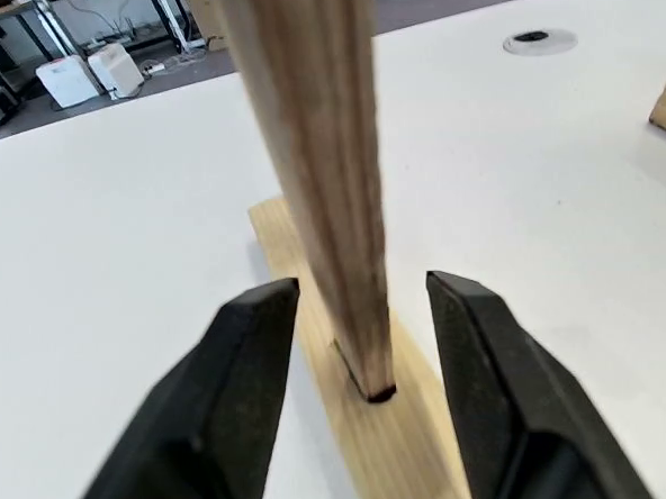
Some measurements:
Please tell me the depth of pixel 519,347 as seen from the camera. Roughly is fine. Spell it out.

six centimetres

how far is pixel 271,314 from pixel 489,306 in real life
Roughly is fine. Spell it out.

five centimetres

Quick one: depth of pixel 489,306? Roughly is fine. Spell it out.

seven centimetres

What's the range from the camera to pixel 615,398? Roughly is fine. Spell it out.

twelve centimetres

